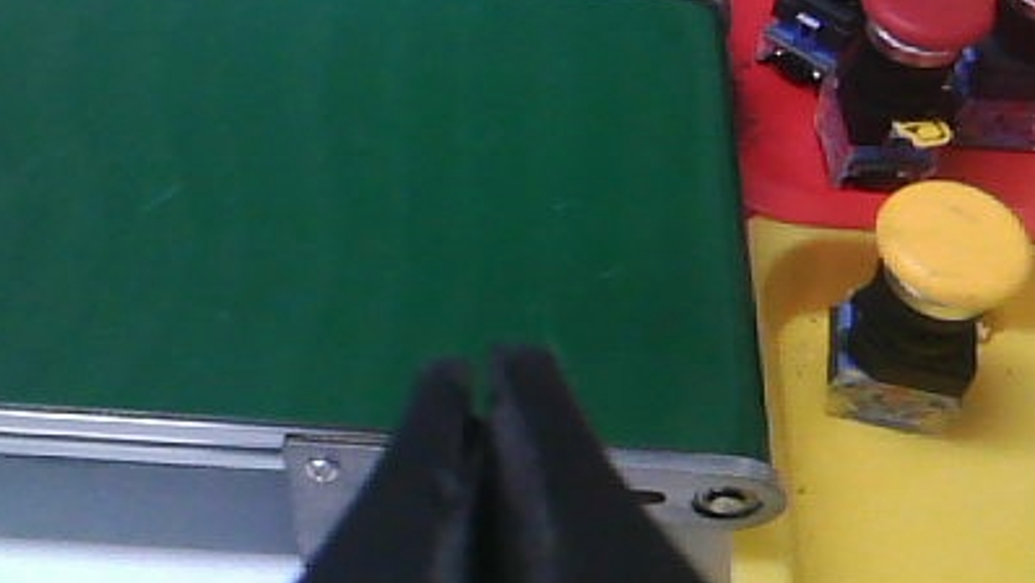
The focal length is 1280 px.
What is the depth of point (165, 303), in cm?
30.9
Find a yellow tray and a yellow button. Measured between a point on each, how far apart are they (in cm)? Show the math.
Yellow tray: at (937, 576), depth: about 34.4 cm
Yellow button: at (955, 251), depth: about 32.0 cm
Difference in the image plane: about 8.9 cm
Depth difference = 34.4 - 32.0 = 2.4 cm
Distance = sqrt(difference in the image plane^2 + depth difference^2) = sqrt(8.9^2 + 2.4^2) = 9.2 cm
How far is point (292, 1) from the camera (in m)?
0.378
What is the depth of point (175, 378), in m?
0.295
